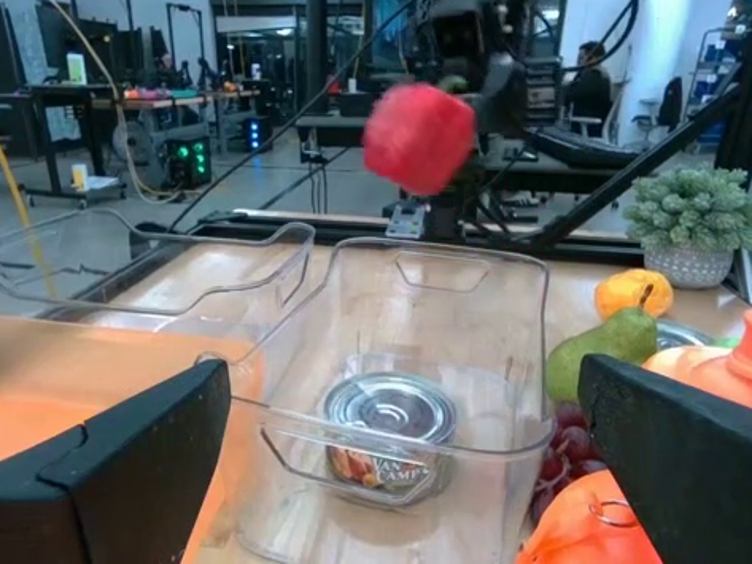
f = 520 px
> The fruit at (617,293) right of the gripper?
Yes
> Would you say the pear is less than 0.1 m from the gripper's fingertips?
No
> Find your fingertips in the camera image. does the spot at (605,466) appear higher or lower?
Lower
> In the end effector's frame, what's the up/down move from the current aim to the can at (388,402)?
Down by 0.163 m
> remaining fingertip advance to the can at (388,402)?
0.242 m
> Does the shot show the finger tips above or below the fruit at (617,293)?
Below
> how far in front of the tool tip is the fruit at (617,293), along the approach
0.343 m
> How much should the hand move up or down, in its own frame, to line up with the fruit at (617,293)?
Down by 0.112 m
